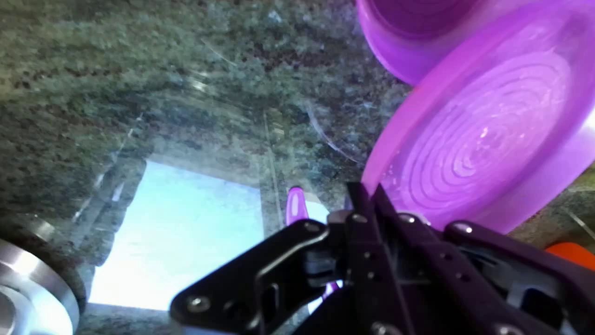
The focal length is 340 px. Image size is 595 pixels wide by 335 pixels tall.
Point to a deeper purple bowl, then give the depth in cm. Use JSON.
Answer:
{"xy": [420, 51], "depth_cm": 21.4}

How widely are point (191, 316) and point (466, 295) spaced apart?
6.5 centimetres

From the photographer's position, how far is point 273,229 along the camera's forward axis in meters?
0.286

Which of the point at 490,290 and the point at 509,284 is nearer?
the point at 490,290

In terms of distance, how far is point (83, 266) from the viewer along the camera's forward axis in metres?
0.276

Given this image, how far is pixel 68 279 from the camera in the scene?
0.281 m

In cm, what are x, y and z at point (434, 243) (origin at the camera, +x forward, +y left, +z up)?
(10.4, -4.1, -2.3)

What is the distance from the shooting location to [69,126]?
0.212 metres

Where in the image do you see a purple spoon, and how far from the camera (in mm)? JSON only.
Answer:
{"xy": [296, 204], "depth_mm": 274}

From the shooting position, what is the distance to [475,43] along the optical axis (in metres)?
0.141

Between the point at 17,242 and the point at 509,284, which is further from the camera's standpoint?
the point at 17,242

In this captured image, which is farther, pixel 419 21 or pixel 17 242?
pixel 17 242

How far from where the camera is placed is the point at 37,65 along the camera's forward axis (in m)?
0.191

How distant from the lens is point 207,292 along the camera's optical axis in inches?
3.49

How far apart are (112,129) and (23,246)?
0.418ft

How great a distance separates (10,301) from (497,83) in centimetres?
30.2

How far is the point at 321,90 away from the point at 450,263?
0.154 m

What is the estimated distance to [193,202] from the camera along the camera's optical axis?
25.8 cm

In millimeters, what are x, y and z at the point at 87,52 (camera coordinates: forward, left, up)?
(191, 119, 65)
